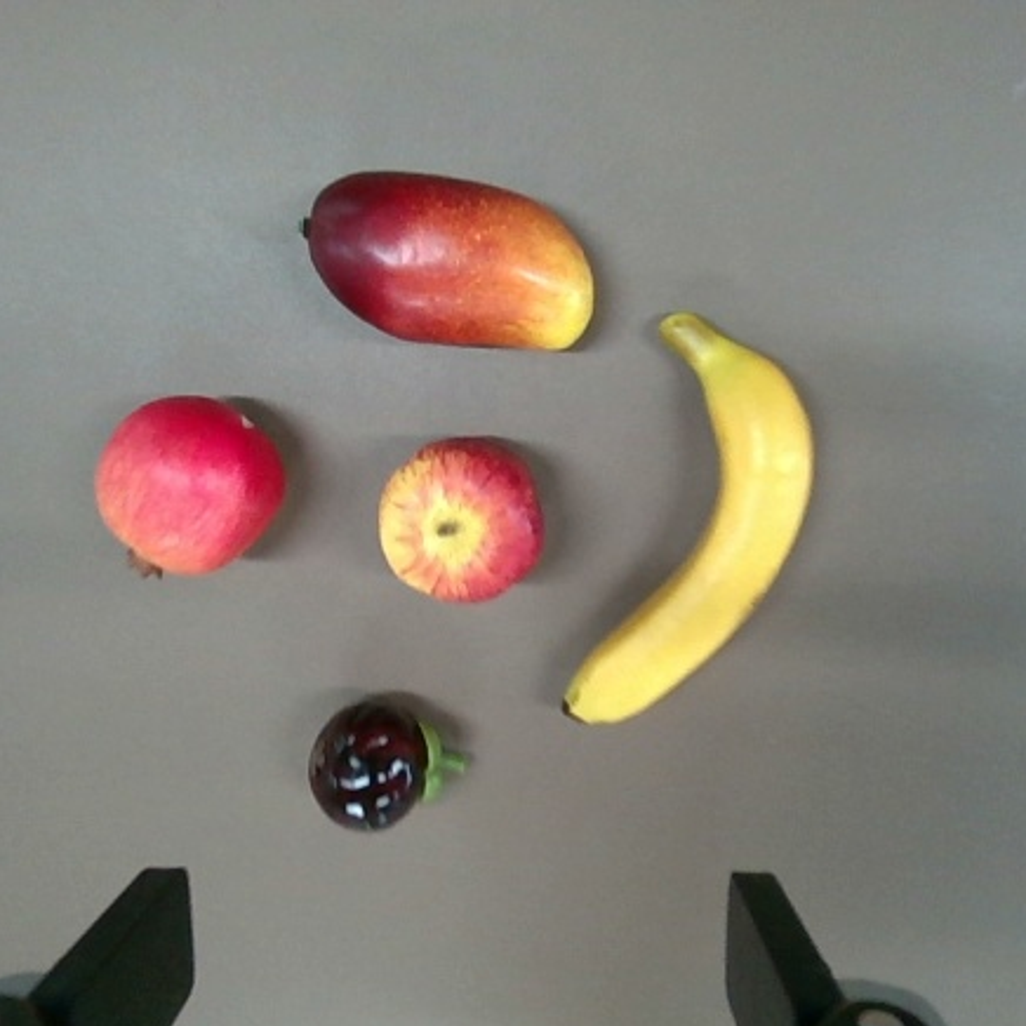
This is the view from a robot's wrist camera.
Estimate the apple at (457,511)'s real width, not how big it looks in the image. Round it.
Somewhere near 7 cm.

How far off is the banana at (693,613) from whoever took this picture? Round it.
It's about 40 cm away.

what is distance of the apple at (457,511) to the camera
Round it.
37 cm from the camera.

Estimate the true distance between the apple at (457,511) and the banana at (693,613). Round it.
Around 11 cm, point to point.

